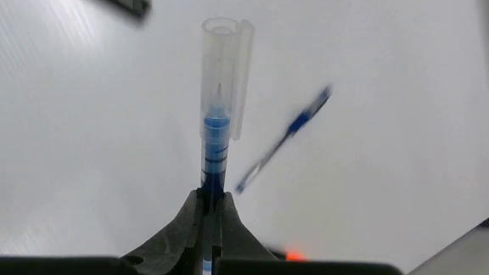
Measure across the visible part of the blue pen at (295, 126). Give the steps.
Actual size ≈ 15.2 cm
Opposite edges: (236, 190), (330, 89)
Size in the image = √((330 - 236)² + (190 - 89)²) = 138 px
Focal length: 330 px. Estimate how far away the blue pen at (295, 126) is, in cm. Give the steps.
Distance = focal length × actual size / size in the image = 330 × 15.2 / 138 = 36.3 cm
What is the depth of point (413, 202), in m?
0.436
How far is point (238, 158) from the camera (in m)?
0.348
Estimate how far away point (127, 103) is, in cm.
30.5
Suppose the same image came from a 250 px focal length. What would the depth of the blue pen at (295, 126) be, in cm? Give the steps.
Distance = focal length × actual size / size in the image = 250 × 15.2 / 138 = 27.5 cm
